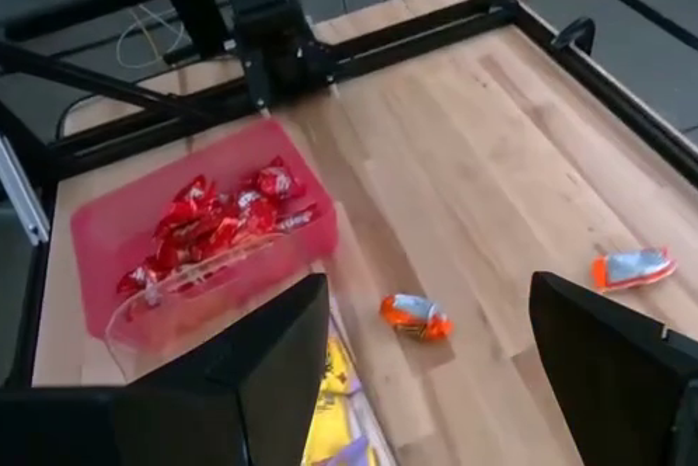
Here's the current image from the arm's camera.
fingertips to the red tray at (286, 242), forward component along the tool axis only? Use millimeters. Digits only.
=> 304
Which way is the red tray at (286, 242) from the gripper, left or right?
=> left
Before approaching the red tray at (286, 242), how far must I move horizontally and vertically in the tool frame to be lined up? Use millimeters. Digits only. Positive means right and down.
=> [-113, 124]
